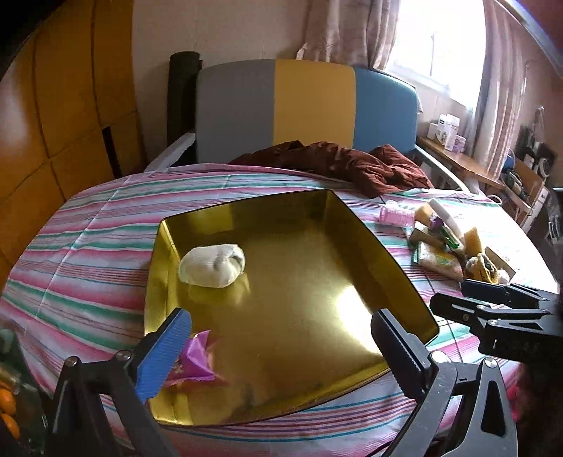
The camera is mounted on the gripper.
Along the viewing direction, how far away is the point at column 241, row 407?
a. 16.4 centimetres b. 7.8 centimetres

a

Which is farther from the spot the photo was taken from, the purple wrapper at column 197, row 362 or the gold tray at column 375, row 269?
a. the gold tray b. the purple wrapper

a

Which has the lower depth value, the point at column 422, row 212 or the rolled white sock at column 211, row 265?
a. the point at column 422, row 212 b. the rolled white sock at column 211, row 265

b

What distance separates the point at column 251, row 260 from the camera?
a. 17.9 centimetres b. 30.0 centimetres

b

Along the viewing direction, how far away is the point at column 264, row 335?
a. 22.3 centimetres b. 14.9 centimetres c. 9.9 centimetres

a

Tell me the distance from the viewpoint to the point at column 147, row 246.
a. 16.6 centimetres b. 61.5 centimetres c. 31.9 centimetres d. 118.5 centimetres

c

